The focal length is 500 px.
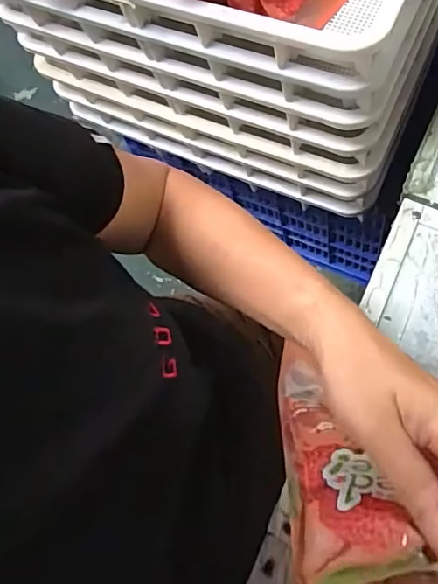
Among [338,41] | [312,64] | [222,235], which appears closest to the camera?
[222,235]

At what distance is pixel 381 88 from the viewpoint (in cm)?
51.0

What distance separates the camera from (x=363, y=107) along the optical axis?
542 mm

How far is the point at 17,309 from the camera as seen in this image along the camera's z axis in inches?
10.43

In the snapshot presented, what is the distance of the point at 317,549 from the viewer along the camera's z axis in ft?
0.931

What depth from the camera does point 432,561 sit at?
10.12 inches

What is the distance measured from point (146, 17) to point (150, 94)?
179 mm

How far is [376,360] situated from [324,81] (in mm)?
334

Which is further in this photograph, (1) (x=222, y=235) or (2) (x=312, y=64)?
(2) (x=312, y=64)

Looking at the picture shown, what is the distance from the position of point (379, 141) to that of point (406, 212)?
0.122 metres

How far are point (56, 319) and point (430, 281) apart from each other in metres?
0.408

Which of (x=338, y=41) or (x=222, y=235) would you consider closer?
(x=222, y=235)

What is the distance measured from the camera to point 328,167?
67.6 centimetres

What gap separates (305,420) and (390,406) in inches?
4.04

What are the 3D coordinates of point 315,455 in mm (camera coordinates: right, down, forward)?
(64, 94, 351)

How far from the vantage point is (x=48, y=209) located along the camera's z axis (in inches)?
11.42

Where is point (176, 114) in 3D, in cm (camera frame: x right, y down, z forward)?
(-6.8, -27.9, 75.0)

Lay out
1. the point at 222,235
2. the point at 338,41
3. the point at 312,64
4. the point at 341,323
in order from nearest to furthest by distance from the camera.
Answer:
the point at 341,323, the point at 222,235, the point at 338,41, the point at 312,64

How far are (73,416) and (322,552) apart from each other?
137 millimetres

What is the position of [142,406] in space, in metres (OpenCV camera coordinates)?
(-0.038, 0.055, 0.320)

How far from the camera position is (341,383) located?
300 millimetres

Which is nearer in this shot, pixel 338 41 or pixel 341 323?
pixel 341 323

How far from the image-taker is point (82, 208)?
0.315 m
